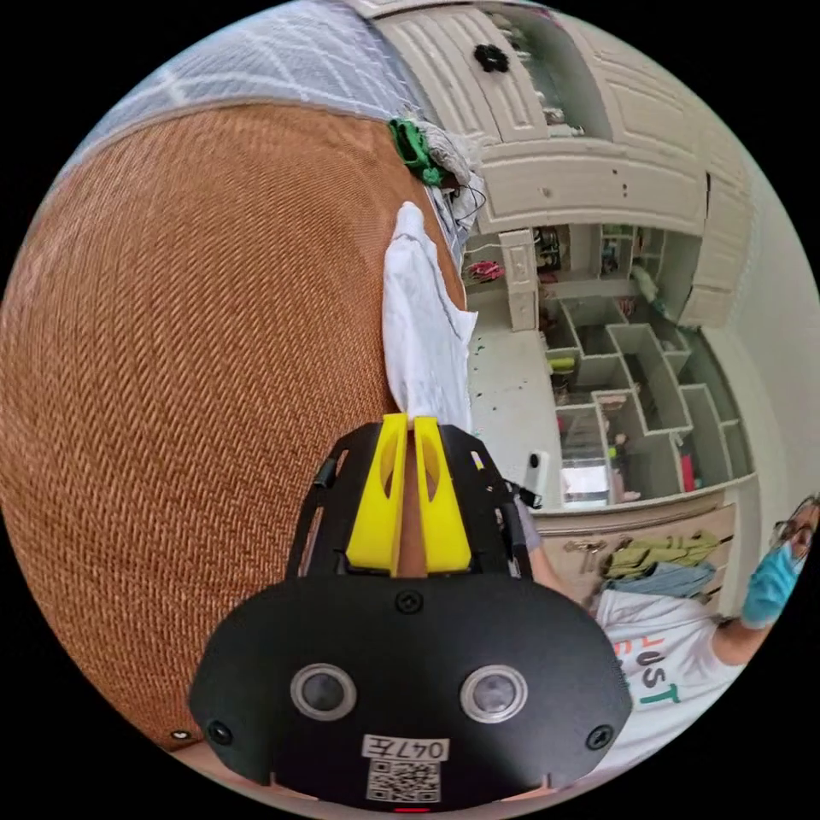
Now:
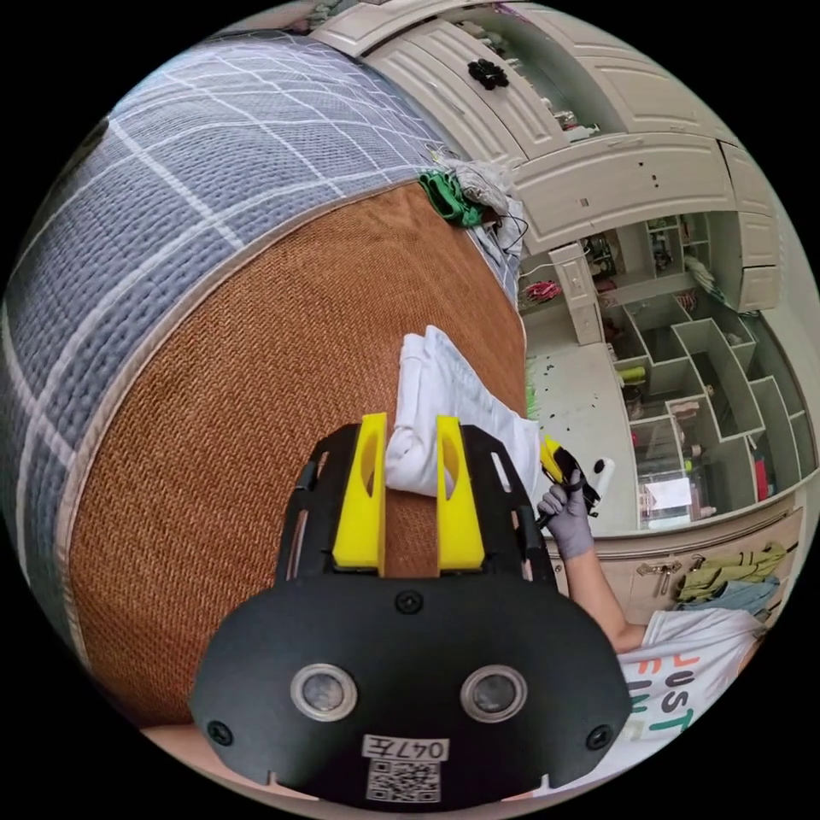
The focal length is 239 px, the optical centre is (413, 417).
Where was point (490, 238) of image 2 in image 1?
[445, 204]
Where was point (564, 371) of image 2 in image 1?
[494, 353]
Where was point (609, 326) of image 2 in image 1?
[544, 316]
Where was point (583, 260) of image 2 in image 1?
[532, 248]
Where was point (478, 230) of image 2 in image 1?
[436, 191]
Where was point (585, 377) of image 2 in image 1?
[515, 360]
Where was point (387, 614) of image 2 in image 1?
on the gripper
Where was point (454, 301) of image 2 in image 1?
hidden
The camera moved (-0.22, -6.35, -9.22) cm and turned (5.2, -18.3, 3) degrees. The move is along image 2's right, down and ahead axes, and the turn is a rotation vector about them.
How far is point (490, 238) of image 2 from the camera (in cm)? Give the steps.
Same point in image 1: (445, 204)
Lens distortion: too large to triangulate
Depth by eye ≈ 104.4 cm
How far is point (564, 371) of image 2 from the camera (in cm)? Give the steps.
Same point in image 1: (494, 353)
Lens distortion: too large to triangulate
Depth by eye ≈ 220.3 cm
